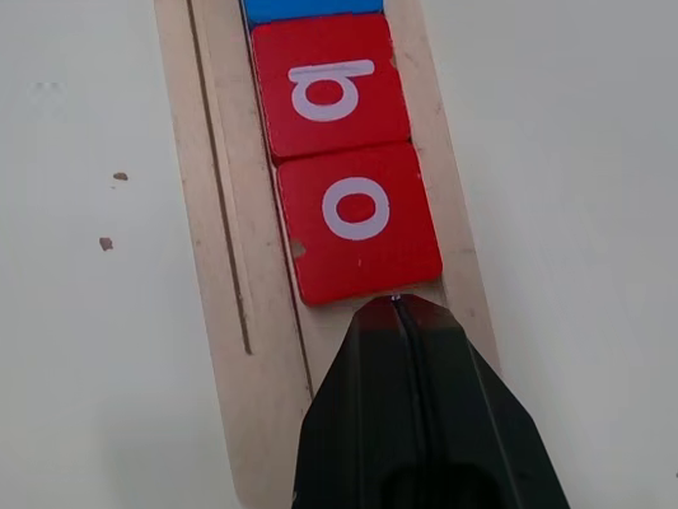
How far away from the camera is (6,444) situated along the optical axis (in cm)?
10.9

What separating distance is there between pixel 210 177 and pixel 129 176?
0.02m

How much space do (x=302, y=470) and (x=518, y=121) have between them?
4.16 inches

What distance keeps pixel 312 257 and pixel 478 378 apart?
0.162 feet

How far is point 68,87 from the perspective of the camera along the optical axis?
0.390 ft

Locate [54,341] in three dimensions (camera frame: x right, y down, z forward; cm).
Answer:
(-6.4, 2.0, 11.2)

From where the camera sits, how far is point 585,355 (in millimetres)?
126

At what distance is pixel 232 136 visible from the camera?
0.380 feet

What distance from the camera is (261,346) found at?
0.365 feet

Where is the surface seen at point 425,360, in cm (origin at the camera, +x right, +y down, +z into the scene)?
(1.2, 1.5, 7.1)

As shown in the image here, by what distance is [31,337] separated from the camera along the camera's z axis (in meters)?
0.11

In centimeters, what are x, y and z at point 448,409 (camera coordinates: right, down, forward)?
(1.4, 2.0, 6.4)

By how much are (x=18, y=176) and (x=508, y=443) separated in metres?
0.12

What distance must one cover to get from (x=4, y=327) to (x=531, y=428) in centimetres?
11.1

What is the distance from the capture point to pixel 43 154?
0.383 feet

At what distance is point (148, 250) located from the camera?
0.12 metres

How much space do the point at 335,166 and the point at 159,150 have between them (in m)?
0.04

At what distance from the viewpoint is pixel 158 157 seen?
119 mm
